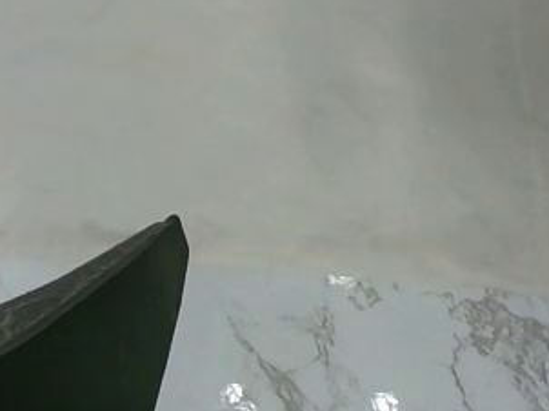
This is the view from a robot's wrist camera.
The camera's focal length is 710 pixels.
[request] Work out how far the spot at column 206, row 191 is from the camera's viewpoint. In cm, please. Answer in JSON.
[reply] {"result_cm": 25.7}
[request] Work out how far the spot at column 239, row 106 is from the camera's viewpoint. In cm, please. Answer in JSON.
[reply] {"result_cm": 23.2}
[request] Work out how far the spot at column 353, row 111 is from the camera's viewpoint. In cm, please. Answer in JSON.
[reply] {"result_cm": 20.7}
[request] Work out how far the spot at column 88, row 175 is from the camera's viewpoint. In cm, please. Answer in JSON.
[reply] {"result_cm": 29.3}
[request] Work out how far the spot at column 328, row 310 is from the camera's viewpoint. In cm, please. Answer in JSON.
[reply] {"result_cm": 24.6}
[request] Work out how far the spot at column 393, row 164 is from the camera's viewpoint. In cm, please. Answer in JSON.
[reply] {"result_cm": 20.6}
